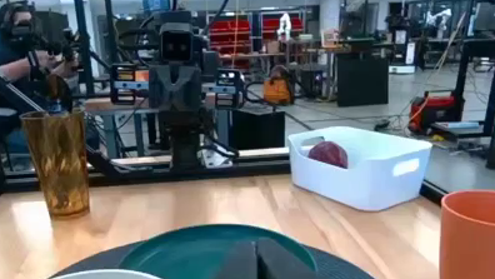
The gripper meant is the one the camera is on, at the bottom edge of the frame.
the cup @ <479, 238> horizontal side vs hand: Right
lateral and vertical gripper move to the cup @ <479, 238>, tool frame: Right: 0.197 m and down: 0.085 m
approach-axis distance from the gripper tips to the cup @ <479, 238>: 0.183 m
